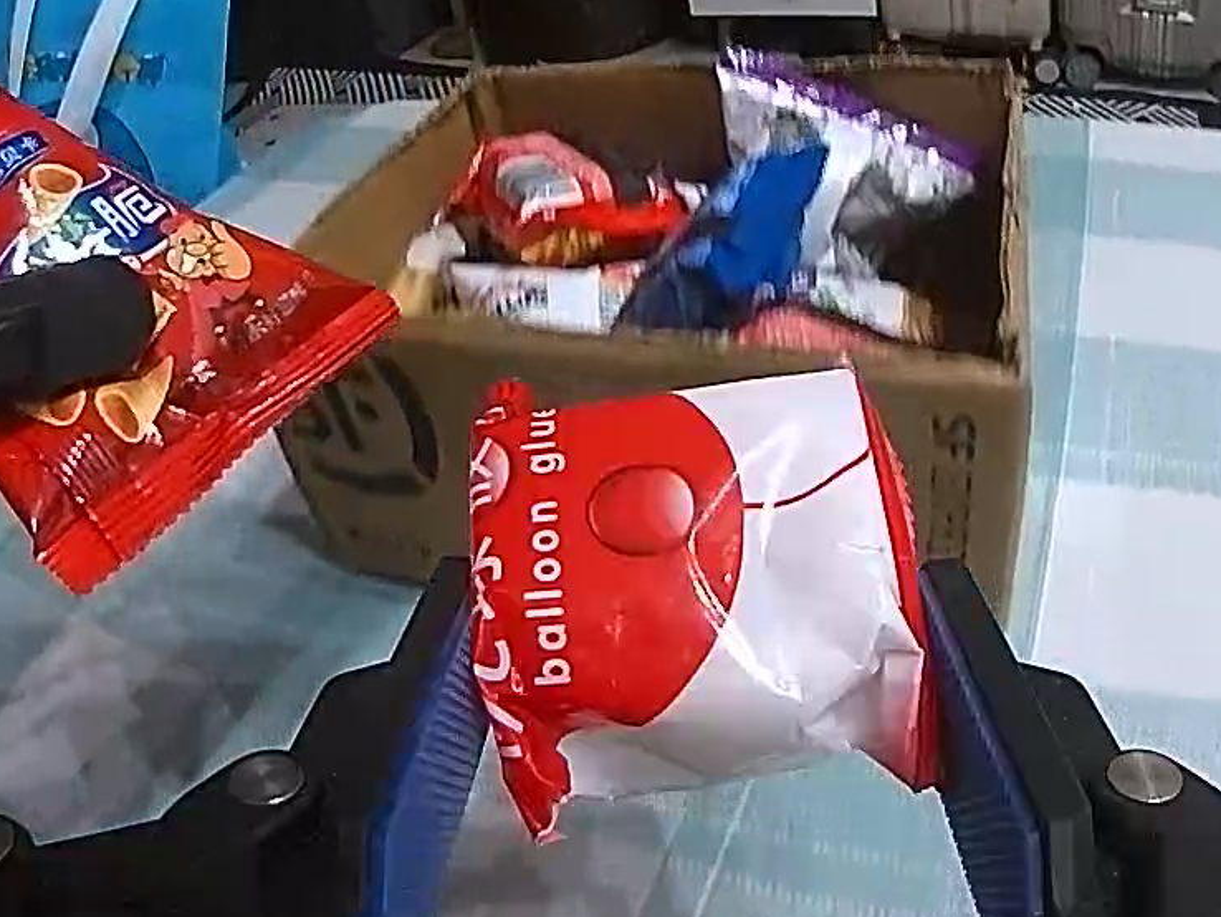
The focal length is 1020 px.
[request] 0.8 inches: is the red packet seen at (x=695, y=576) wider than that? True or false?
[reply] true
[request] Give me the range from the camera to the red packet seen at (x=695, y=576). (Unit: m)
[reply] 0.107 metres
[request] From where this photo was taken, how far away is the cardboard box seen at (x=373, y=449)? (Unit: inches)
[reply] 10.1 inches
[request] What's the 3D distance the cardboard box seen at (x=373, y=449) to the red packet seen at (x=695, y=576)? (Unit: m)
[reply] 0.173 metres
